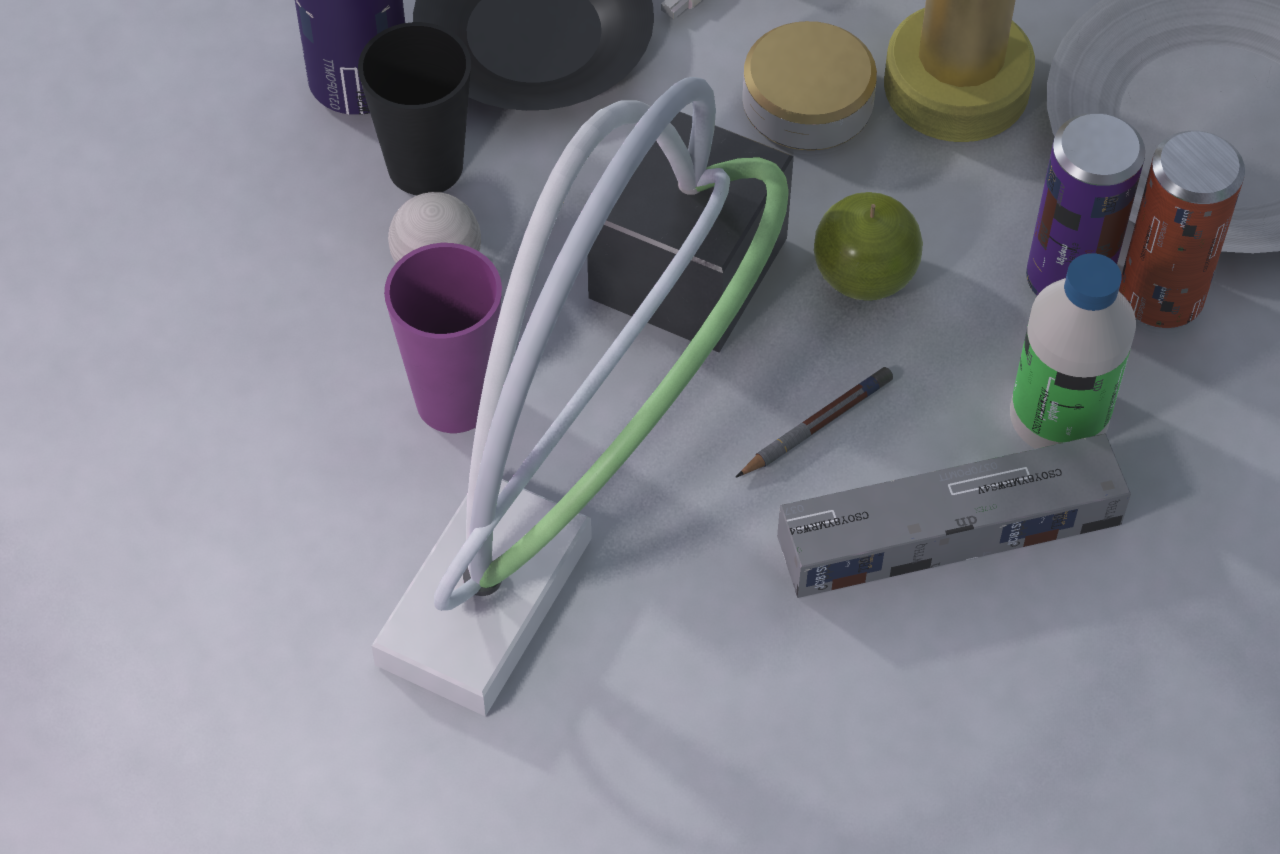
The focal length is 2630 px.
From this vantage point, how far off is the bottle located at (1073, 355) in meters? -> 1.48 metres
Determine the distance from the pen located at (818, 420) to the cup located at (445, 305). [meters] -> 0.23 metres
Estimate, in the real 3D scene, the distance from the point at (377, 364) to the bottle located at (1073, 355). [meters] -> 0.42 metres
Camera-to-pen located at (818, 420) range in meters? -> 1.57 metres
